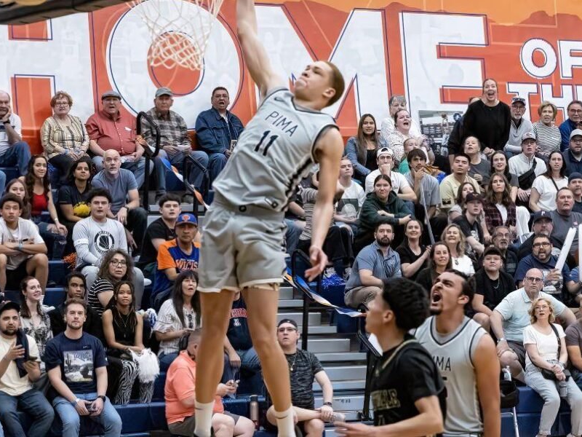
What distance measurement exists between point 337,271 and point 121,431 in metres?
3.63

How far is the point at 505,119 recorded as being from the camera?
15.6 metres

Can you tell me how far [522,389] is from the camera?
1157 centimetres

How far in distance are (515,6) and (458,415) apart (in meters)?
13.3

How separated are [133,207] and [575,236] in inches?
212

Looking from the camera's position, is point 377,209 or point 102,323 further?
point 377,209

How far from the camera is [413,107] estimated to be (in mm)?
16857

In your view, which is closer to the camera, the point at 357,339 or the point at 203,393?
the point at 203,393

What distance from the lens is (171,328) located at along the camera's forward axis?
35.3 ft

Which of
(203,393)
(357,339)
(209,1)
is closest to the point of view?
(203,393)

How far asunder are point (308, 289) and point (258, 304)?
5222 millimetres

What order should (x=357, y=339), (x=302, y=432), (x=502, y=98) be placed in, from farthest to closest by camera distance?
(x=502, y=98) → (x=357, y=339) → (x=302, y=432)

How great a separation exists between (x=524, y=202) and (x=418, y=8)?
409 cm

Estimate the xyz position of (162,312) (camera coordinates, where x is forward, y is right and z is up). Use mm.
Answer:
(10816, -1244, -906)

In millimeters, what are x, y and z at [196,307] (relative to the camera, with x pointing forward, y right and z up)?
(10856, -917, -868)

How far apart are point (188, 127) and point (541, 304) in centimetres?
589

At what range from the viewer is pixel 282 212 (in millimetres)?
5854

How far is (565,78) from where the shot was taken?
707 inches

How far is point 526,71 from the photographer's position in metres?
17.8

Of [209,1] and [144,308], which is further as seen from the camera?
[144,308]

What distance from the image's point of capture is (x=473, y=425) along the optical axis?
567 cm

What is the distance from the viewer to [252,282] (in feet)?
18.8

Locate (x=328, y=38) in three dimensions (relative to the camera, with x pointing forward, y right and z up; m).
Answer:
(16.51, 0.56, 2.67)
